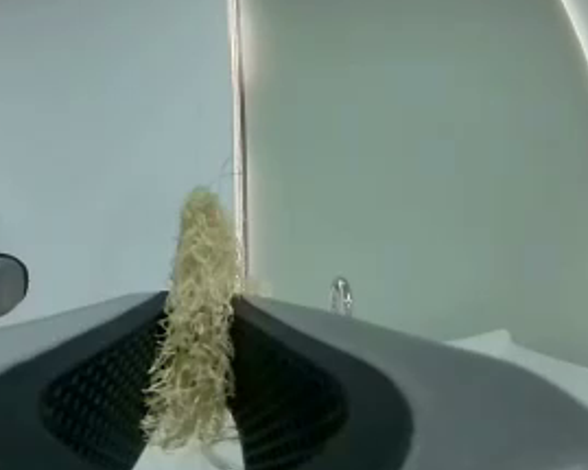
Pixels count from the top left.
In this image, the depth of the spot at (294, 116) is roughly 41.3 in.
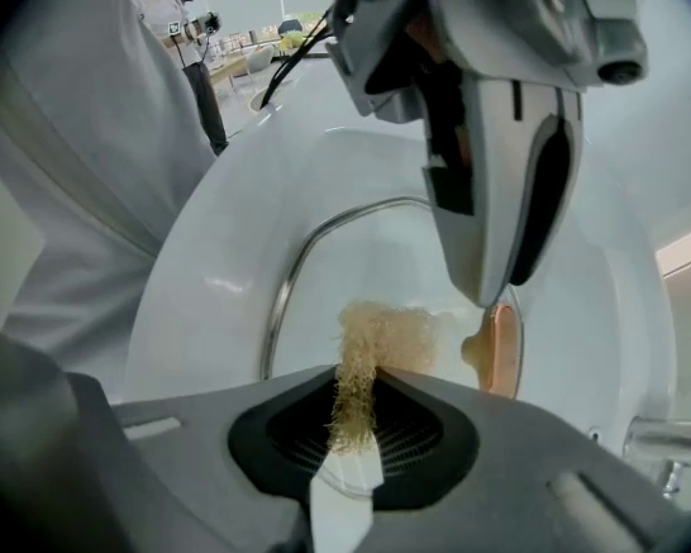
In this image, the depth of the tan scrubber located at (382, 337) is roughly 4.6 in.
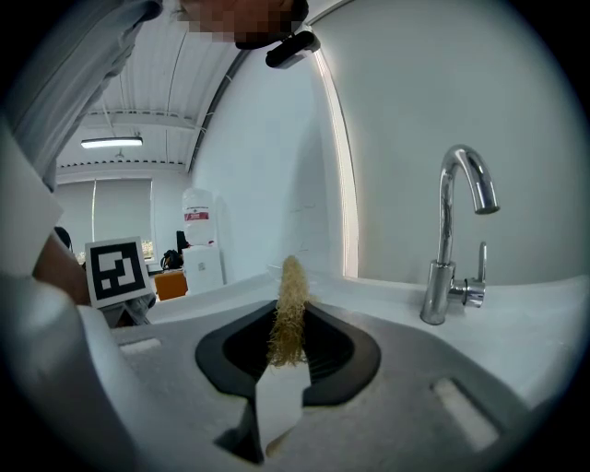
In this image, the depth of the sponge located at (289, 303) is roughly 3.6 in.
